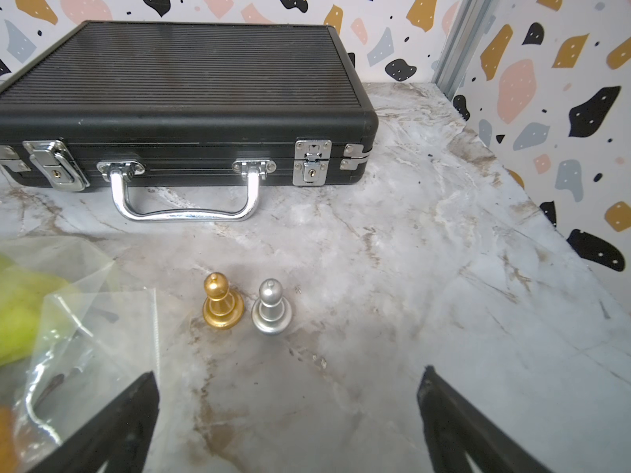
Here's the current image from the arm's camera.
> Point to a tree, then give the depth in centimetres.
This image doesn't seem to have a tree in it.
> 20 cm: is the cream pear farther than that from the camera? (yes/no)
I don't see the cream pear anywhere in the frame.
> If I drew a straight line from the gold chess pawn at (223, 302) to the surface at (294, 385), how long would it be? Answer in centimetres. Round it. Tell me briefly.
Best guess: 6 cm.
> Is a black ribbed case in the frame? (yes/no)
Yes.
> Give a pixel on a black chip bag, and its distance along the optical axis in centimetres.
I don't see a black chip bag.
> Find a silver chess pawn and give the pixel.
(271, 309)
